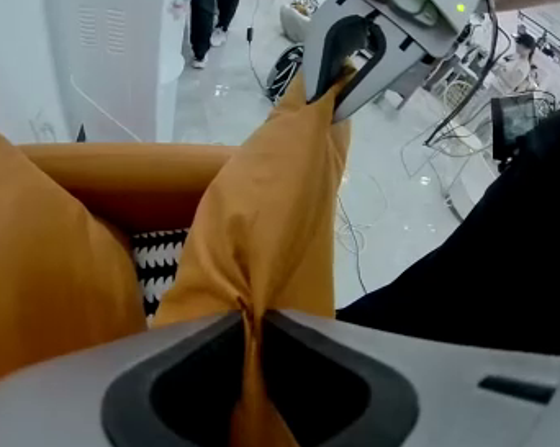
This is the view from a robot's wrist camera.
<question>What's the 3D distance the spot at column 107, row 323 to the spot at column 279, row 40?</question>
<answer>128 inches</answer>
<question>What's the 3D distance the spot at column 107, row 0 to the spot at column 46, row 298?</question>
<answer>27 inches</answer>
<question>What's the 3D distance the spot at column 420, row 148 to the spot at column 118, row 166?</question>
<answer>100 inches</answer>
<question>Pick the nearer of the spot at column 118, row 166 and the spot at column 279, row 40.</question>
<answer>The spot at column 118, row 166</answer>
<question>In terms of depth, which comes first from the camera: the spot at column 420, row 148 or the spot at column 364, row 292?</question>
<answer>The spot at column 364, row 292</answer>
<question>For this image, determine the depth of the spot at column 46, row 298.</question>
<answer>7 inches</answer>
